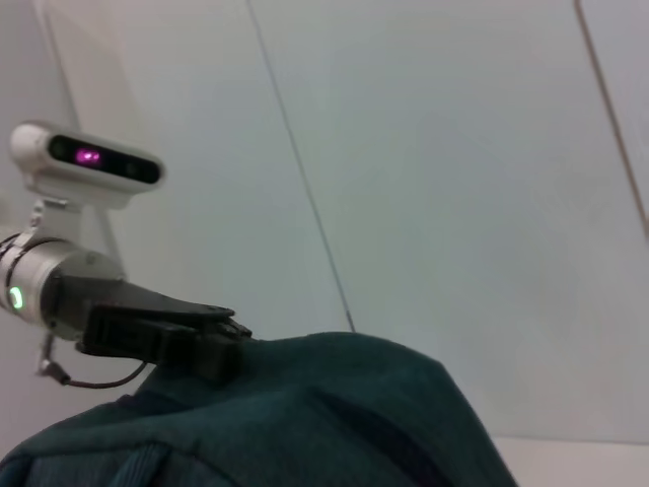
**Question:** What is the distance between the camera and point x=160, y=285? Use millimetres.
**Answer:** Roughly 1127 mm

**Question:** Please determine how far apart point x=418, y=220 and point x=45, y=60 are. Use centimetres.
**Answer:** Roughly 102.7 cm

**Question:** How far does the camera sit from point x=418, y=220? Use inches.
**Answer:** Roughly 24.4 in

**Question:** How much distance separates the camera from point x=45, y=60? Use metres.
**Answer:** Roughly 1.294 m

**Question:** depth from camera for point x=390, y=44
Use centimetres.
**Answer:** Roughly 59.3 cm

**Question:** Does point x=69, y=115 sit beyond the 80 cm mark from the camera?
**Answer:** Yes

